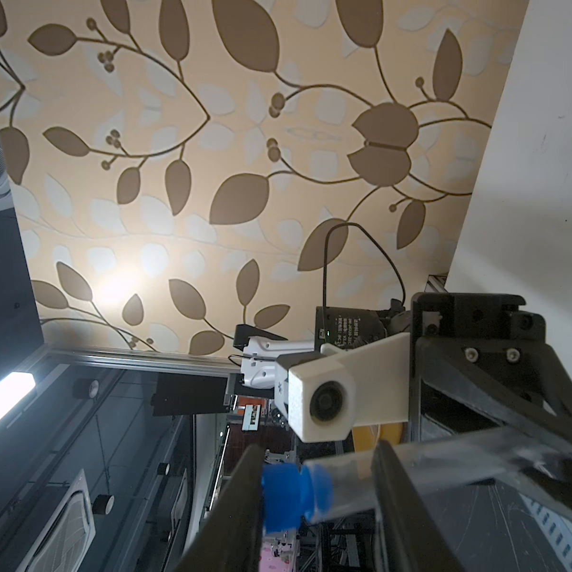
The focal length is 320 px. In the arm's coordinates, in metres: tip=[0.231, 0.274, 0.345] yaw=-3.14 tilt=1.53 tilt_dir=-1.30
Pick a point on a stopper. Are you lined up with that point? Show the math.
Stopper: pixel (287, 496)
Spot straight below the gripper: (312, 462)
Error right in the picture ≈ 0.003 m
Error up in the picture ≈ -0.009 m
Picture right, in the arm's axes = (cos(yaw), sin(yaw)) = (cos(-3.14), sin(-3.14)) = (-1.000, -0.002)
Picture up, in the arm's axes = (-sin(yaw), cos(yaw)) = (0.002, -1.000)
Move = error right × picture right + error up × picture up = 0.003 × (-1.000, -0.002) + (-0.009) × (0.002, -1.000) = (-0.003, 0.009) m
New position = tip + move = (0.231, 0.274) + (-0.003, 0.009) = (0.228, 0.283) m
Length of the move = √((-0.003)² + 0.009²) = 0.009 m
Lined up (within 0.02 m)? 0.009 < 0.02, so yes
